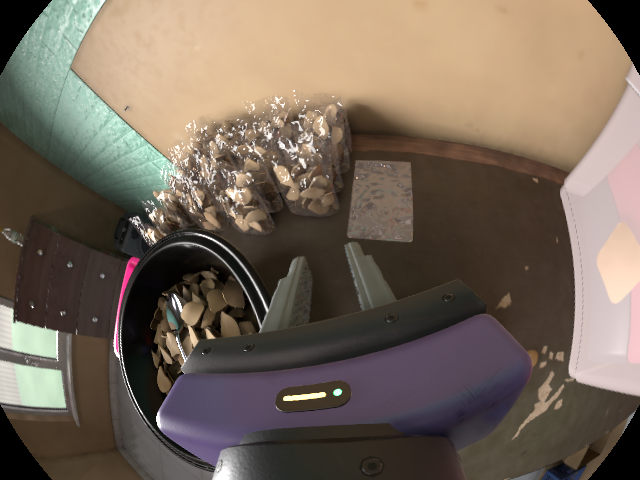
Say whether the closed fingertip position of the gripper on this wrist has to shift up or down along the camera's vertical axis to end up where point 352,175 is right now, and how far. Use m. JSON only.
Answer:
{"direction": "up", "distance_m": 0.131}

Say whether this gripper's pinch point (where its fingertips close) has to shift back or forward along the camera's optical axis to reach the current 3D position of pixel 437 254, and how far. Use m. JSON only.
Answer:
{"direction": "forward", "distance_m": 0.097}

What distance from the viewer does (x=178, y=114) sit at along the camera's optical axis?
1.269 feet

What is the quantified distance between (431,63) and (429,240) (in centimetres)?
26.9

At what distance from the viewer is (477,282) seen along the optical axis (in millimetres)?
251

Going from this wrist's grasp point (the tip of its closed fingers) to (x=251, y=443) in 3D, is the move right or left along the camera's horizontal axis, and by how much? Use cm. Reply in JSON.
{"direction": "left", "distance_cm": 2.1}

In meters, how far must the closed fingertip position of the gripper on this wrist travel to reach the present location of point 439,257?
0.190

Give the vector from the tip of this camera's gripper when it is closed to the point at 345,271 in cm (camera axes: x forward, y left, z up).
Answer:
(12.4, -3.0, -2.6)

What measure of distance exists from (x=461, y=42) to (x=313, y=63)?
226 millimetres

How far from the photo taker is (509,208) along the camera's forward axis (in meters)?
0.268

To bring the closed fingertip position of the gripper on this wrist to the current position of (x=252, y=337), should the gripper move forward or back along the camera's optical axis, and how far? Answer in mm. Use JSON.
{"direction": "back", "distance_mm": 111}

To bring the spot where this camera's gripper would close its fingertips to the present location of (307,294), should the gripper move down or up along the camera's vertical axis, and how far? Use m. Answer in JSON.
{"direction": "down", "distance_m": 0.020}

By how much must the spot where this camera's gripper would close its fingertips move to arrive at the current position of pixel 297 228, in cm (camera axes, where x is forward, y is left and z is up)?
(16.7, 4.4, 3.8)

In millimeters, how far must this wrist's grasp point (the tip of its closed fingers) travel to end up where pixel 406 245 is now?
165

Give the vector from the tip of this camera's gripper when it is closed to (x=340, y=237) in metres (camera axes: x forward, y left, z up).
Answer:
(0.144, -0.024, 0.023)

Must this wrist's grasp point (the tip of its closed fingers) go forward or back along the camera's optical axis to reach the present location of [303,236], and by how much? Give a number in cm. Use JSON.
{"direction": "forward", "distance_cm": 16.0}

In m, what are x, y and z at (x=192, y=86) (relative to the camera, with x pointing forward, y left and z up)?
(0.309, 0.260, 0.312)

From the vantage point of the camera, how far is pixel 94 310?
2.673ft

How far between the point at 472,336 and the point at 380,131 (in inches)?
16.46

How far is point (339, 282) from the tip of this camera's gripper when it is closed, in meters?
0.129
